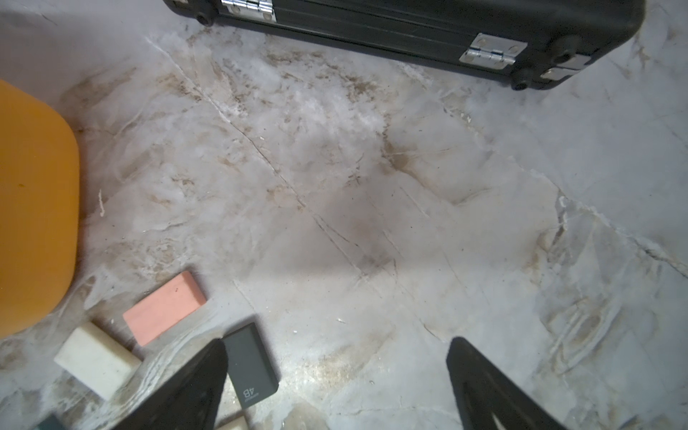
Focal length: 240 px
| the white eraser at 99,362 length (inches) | 2 |
